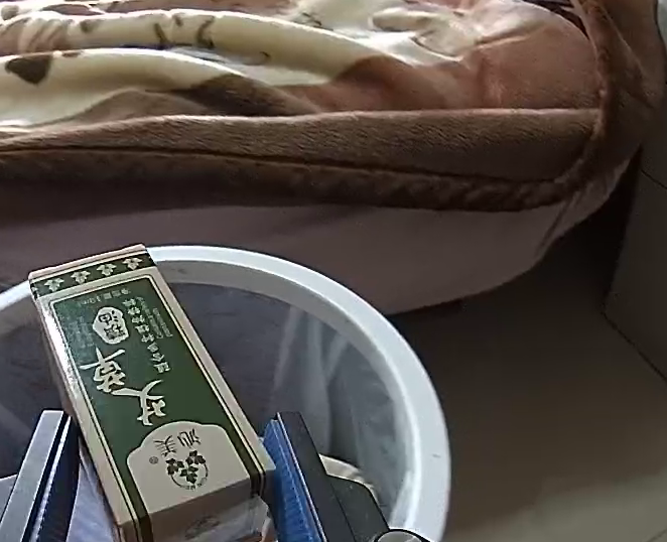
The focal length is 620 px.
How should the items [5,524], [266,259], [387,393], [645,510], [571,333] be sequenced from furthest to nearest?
[571,333]
[645,510]
[266,259]
[387,393]
[5,524]

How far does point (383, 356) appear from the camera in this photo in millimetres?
239

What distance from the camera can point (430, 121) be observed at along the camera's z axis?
571mm

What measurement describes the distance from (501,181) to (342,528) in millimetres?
543

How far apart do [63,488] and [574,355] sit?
0.94 meters

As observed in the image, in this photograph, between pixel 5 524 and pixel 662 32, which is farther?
pixel 662 32

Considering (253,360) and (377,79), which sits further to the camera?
(377,79)

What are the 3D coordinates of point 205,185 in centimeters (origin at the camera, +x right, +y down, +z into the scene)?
(-10.7, -7.2, 51.6)

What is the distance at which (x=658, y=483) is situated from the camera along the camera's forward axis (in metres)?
0.74

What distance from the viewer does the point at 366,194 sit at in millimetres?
556

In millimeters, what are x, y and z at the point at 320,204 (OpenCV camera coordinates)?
(-10, -59, 551)

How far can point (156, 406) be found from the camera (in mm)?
110

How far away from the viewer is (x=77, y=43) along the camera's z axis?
2.315ft

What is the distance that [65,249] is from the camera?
0.50 m

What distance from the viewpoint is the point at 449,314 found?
1000 mm

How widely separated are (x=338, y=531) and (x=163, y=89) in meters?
0.60

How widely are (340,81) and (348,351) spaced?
443 mm

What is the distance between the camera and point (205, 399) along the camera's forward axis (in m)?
0.11

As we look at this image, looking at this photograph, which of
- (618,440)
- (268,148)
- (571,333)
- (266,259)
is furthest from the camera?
(571,333)

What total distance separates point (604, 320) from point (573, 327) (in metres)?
0.07

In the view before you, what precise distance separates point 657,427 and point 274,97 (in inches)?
27.67

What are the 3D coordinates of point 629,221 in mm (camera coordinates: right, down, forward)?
(445, -72, 847)
